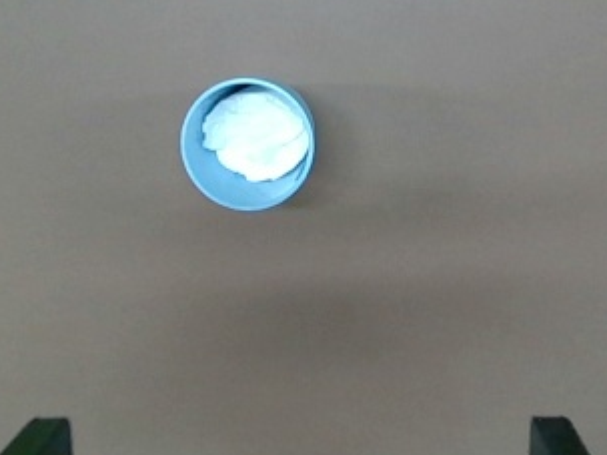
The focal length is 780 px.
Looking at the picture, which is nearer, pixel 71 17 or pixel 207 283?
pixel 71 17

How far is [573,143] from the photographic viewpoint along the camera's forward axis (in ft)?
1.779

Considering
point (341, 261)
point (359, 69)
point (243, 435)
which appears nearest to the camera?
point (359, 69)

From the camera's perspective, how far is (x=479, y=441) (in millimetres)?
608

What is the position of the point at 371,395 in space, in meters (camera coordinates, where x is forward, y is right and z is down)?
(0.605, 0.053, 0.126)

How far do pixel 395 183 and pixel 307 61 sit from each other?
0.109 meters

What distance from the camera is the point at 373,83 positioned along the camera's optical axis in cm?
54.4

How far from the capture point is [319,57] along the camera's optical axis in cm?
54.2

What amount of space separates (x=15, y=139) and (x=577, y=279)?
0.425 m

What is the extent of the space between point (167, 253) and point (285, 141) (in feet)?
0.443

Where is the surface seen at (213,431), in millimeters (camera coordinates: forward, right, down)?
(624, -68, 156)

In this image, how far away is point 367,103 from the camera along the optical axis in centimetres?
54.8

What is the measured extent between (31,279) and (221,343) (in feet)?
0.494

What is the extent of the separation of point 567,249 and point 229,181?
0.821 feet

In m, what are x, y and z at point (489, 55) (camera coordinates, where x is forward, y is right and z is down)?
(0.531, 0.131, -0.121)

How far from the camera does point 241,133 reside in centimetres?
52.1

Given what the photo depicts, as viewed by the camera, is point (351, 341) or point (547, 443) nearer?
point (547, 443)

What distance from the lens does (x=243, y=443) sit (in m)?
0.624

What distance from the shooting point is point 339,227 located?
57.4 cm

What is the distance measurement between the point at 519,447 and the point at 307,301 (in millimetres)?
200

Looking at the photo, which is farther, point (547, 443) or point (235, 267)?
point (235, 267)

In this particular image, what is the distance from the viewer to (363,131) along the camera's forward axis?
1.816ft

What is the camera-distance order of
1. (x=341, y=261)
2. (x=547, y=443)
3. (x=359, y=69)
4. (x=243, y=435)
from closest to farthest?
1. (x=547, y=443)
2. (x=359, y=69)
3. (x=341, y=261)
4. (x=243, y=435)
